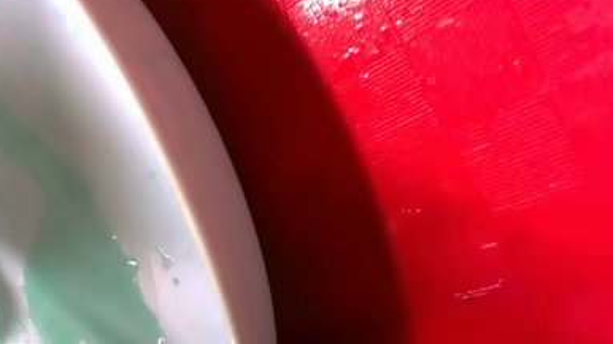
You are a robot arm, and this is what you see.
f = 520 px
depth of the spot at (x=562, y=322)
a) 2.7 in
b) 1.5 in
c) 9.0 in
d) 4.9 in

a)

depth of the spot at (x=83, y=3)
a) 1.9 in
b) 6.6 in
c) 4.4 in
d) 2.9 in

d)

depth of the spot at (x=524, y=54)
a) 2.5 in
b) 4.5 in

a)

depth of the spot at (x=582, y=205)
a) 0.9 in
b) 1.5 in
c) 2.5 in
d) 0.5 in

c)

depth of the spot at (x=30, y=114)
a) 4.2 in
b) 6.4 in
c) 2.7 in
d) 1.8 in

a)

